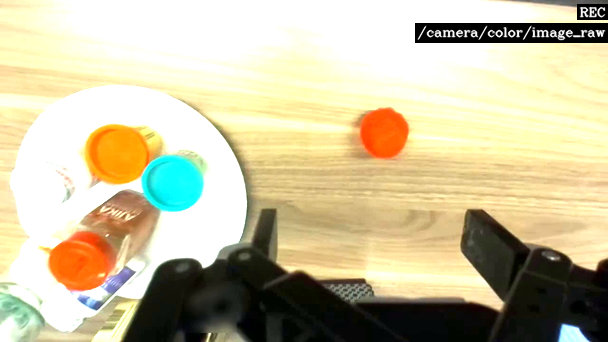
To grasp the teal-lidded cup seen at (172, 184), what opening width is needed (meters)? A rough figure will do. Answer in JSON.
{"value_m": 0.05}
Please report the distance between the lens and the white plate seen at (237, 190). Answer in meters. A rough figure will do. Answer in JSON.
{"value_m": 0.34}
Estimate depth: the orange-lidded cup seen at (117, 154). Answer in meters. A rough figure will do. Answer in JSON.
{"value_m": 0.29}
